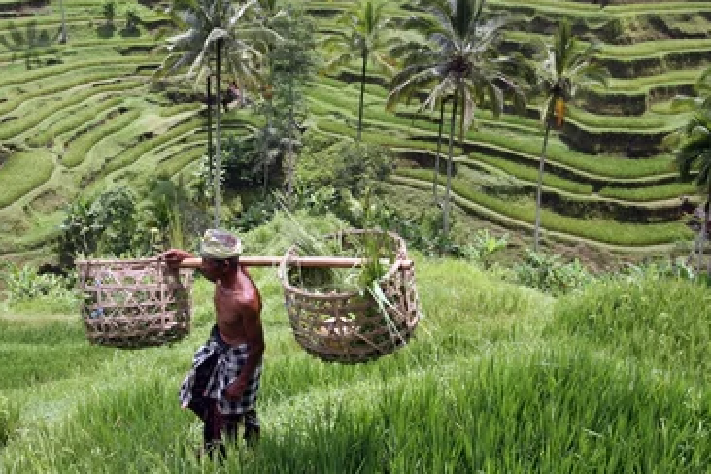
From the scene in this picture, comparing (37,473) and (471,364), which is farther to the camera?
(471,364)

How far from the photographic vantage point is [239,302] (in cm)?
334

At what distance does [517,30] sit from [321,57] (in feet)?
38.5

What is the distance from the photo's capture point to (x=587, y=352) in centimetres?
432

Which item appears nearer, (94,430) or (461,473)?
(461,473)

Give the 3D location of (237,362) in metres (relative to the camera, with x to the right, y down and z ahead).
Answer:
(-0.63, 0.67, 3.47)

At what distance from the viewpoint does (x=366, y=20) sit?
2625 cm

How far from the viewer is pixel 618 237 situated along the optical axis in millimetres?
26440

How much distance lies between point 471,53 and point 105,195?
1344cm

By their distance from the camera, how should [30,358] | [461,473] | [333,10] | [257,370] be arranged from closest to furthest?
[461,473], [257,370], [30,358], [333,10]

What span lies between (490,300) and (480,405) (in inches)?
239

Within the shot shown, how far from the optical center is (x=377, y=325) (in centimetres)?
328

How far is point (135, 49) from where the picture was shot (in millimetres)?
38866

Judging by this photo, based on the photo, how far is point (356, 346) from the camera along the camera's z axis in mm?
3339

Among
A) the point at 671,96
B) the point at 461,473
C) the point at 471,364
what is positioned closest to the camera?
the point at 461,473

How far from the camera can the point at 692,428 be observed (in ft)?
11.3

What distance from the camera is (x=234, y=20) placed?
62.6ft

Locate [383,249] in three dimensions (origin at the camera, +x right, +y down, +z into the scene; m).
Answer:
(0.15, 0.07, 3.81)

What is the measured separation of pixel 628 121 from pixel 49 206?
25.5 metres

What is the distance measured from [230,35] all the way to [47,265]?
428 inches

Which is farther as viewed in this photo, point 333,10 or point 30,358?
point 333,10

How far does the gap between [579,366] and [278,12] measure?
2542 cm

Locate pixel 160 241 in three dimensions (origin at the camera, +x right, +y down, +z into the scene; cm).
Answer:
(-188, 5, 617)
